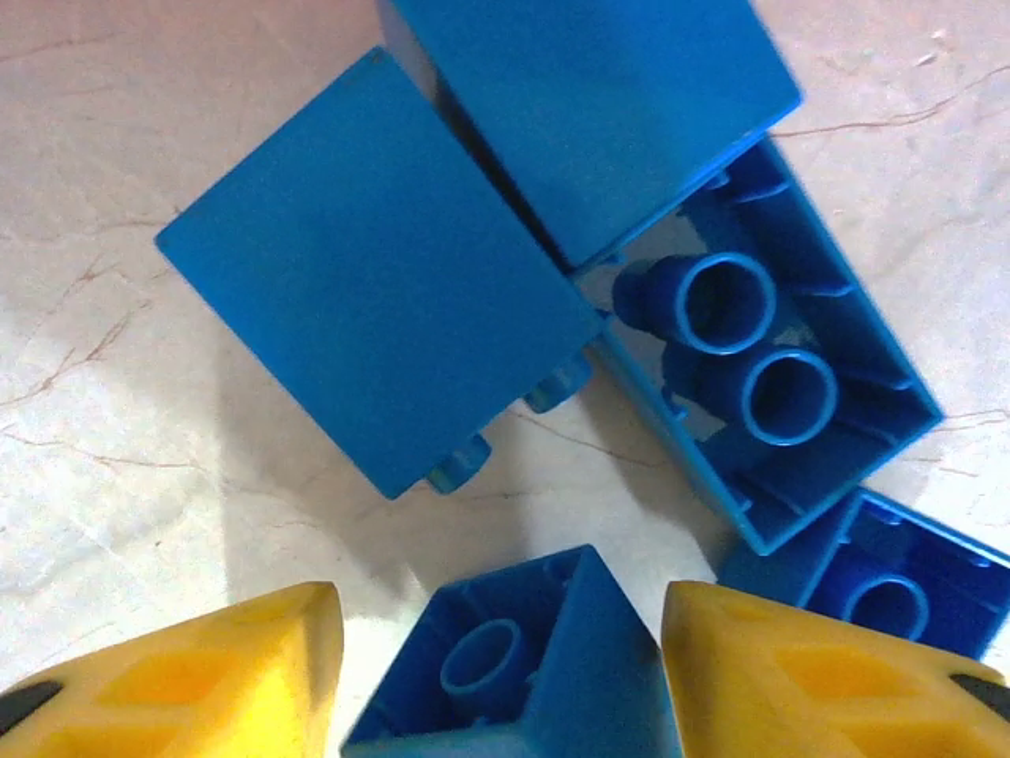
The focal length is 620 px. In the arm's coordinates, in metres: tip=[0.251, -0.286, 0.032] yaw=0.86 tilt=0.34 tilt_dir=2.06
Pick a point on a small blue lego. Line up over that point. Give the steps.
Small blue lego: pixel (478, 659)
Spot straight below the gripper: (501, 615)
Error right in the image ≈ -0.005 m
Error up in the image ≈ -0.002 m
Image right, in the arm's axes = (cos(yaw), sin(yaw)) = (cos(0.86), sin(0.86)) = (0.652, 0.758)
Image up, in the arm's axes = (-sin(yaw), cos(yaw)) = (-0.758, 0.652)
Move = error right · image right + error up · image up = -0.005 · (0.652, 0.758) + (-0.002) · (-0.758, 0.652) = (-0.002, -0.005) m
New position = tip + move = (0.251, -0.286) + (-0.002, -0.005) = (0.249, -0.291) m
Distance to move = √((-0.002)² + (-0.005)²) = 0.005 m
Lined up before the move (within 0.02 m)? 0.005 < 0.02, so yes
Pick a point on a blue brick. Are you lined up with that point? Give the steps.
Blue brick: pixel (359, 251)
Spot straight below the gripper: (501, 615)
Error right in the image ≈ -0.017 m
Error up in the image ≈ 0.052 m
Image right, in the arm's axes = (cos(yaw), sin(yaw)) = (cos(0.86), sin(0.86)) = (0.652, 0.758)
Image up, in the arm's axes = (-sin(yaw), cos(yaw)) = (-0.758, 0.652)
Move = error right · image right + error up · image up = -0.017 · (0.652, 0.758) + 0.052 · (-0.758, 0.652) = (-0.051, 0.021) m
New position = tip + move = (0.251, -0.286) + (-0.051, 0.021) = (0.200, -0.265) m
Distance to move = √((-0.051)² + 0.021²) = 0.055 m
Lined up (within 0.02 m)? 0.055 ≥ 0.02, so no
